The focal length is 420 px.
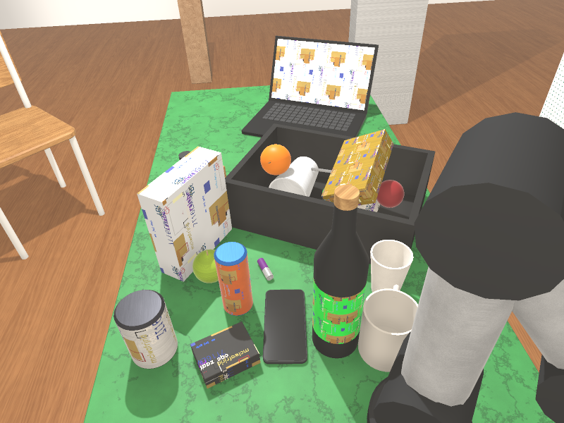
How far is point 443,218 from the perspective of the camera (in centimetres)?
30.3

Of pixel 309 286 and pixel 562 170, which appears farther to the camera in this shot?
pixel 309 286

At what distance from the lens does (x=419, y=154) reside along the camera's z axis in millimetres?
916

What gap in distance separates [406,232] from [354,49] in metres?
0.73

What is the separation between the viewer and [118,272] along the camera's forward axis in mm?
1779

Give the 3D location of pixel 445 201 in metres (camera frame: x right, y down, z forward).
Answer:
(0.113, -0.007, 0.294)

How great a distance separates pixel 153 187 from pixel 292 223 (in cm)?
27.7

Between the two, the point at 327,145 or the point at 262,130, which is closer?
the point at 327,145

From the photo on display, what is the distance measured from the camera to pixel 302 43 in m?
1.31

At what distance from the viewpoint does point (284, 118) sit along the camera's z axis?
128.4 cm

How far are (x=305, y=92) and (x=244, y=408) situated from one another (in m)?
0.99

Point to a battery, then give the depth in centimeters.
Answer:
[265, 268], 80.6 centimeters

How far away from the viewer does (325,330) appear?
0.64 metres

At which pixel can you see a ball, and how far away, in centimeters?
(390, 194), 83.3 centimeters

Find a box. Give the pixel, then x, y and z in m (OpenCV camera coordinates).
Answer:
(187, 211), at (-0.168, -0.001, 0.751)

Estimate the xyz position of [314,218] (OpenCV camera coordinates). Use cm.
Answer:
(6.3, 1.4, 81.2)

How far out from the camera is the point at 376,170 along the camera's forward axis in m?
0.80

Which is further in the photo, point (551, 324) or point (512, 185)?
point (551, 324)

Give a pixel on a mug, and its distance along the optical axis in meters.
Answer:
(388, 318), 0.694 meters

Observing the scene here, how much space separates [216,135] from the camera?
1.24 metres

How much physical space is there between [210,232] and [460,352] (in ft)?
1.80
